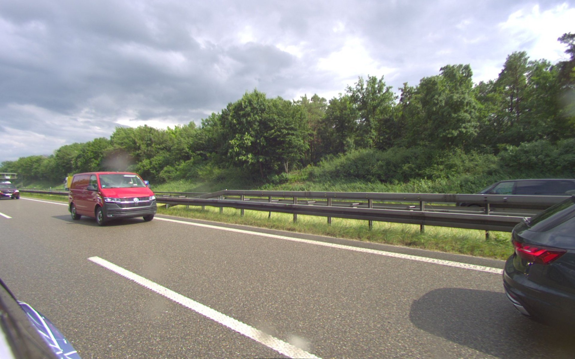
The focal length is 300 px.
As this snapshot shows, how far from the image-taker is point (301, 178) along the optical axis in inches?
1683

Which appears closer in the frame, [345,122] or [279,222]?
[279,222]

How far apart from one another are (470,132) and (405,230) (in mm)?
28203

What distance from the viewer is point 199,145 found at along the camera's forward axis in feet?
225

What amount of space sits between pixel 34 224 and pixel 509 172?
111ft

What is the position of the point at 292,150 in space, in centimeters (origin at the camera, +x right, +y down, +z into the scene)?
(145, -396, 4412)

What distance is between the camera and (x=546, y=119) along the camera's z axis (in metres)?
32.2

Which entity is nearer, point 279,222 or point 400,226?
point 400,226

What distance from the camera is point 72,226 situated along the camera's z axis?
1079 centimetres

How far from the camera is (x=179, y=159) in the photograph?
70850 millimetres

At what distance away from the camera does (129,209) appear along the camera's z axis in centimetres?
1154

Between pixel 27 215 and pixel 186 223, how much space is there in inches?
387

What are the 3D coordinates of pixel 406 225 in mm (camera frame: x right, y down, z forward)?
(3404, 1249, 8215)

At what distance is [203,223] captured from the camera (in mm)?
11627

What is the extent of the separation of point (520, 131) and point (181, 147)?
62.7 meters

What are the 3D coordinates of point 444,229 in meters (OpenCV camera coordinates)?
(3.99, 1.22, 7.39)

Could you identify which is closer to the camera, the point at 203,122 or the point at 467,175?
the point at 467,175

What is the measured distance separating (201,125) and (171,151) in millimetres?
9545

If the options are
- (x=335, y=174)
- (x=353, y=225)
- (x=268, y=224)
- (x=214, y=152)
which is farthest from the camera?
(x=214, y=152)

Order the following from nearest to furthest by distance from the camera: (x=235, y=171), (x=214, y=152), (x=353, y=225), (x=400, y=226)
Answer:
(x=400, y=226) → (x=353, y=225) → (x=235, y=171) → (x=214, y=152)

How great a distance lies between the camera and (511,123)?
38.2 metres

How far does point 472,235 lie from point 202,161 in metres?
66.7

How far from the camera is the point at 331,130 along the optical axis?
54531 millimetres
